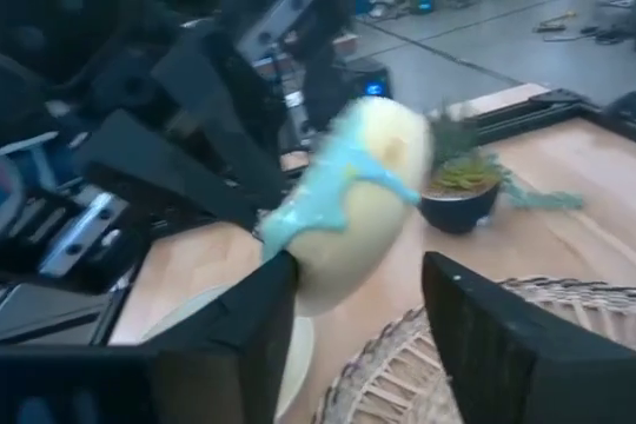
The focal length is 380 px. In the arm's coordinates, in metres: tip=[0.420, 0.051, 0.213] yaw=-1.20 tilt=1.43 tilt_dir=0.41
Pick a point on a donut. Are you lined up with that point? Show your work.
Donut: at (345, 193)
Going straight down, the gripper lands at: (359, 277)
Gap right in the image ≈ 0.002 m
Gap up in the image ≈ 0.003 m
Image right, in the arm's axes = (cos(yaw), sin(yaw)) = (cos(-1.20), sin(-1.20)) = (0.362, -0.932)
Image up, in the arm's axes = (-sin(yaw), cos(yaw)) = (0.932, 0.362)
Move = gap right × image right + gap up × image up = 0.002 × (0.362, -0.932) + 0.003 × (0.932, 0.362) = (0.004, -0.001) m
New position = tip + move = (0.420, 0.051) + (0.004, -0.001) = (0.424, 0.050) m
Distance to move = √(0.004² + (-0.001)²) = 0.004 m
Lined up (within 0.02 m)? 0.004 < 0.02, so yes
